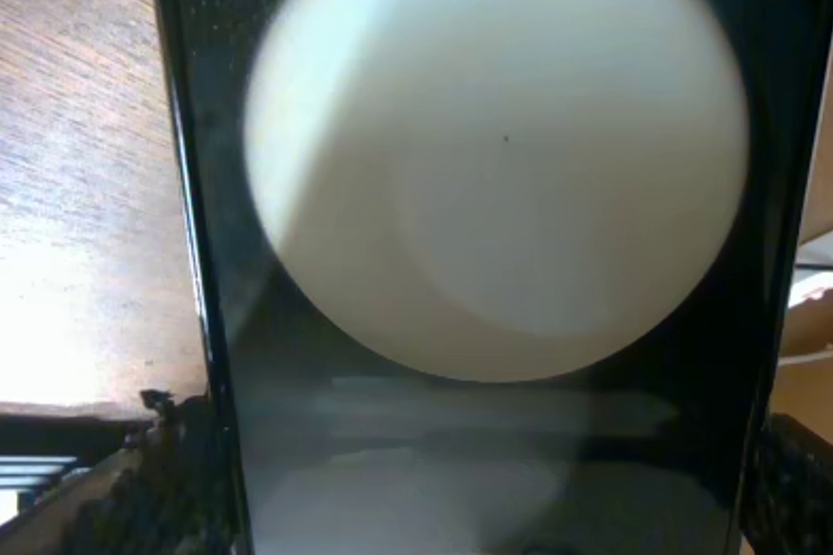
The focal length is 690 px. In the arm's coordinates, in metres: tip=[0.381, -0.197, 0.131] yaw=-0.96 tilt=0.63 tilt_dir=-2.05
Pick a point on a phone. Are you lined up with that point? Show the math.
Phone: pixel (566, 475)
Going straight down, the gripper lands at: (495, 447)
Gap right in the image ≈ 0.008 m
Gap up in the image ≈ 0.002 m
Image right, in the arm's axes = (cos(yaw), sin(yaw)) = (cos(-0.96), sin(-0.96)) = (0.574, -0.819)
Image up, in the arm's axes = (-sin(yaw), cos(yaw)) = (0.819, 0.574)
Move = gap right · image right + gap up · image up = 0.008 · (0.574, -0.819) + 0.002 · (0.819, 0.574) = (0.006, -0.005) m
New position = tip + move = (0.381, -0.197) + (0.006, -0.005) = (0.387, -0.202) m
Length of the move = √(0.006² + (-0.005)²) = 0.008 m
Lined up (within 0.02 m)? 0.008 < 0.02, so yes
